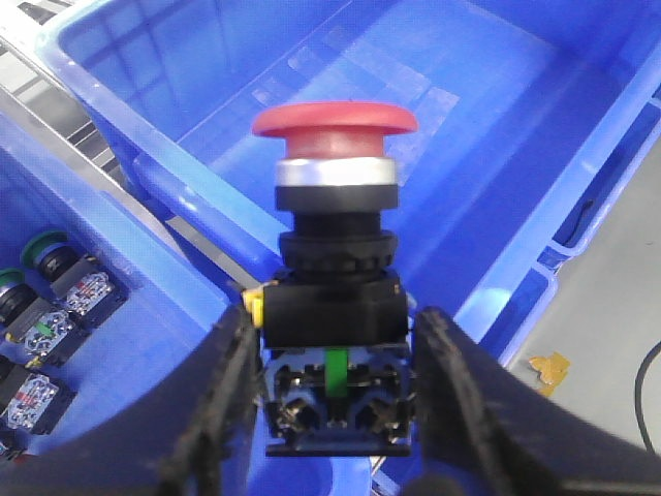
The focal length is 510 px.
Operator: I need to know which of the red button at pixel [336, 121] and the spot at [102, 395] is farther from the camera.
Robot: The spot at [102, 395]
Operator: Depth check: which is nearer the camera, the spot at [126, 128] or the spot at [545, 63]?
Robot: The spot at [126, 128]
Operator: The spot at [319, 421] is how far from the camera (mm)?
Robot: Approximately 111 mm
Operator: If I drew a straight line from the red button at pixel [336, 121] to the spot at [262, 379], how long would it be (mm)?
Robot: Approximately 58 mm
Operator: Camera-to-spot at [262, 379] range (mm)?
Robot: Approximately 112 mm
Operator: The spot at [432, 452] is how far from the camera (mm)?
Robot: Approximately 100 mm
